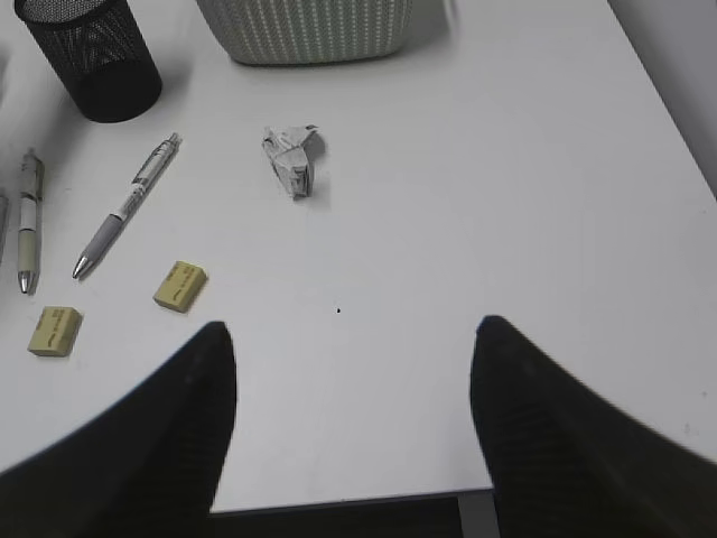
In m, what are the coordinates of the yellow eraser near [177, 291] in a camera-aligned frame (x right, y down, z forward) whose origin is the gripper's fingertip point?
-0.120, 0.003, 0.243

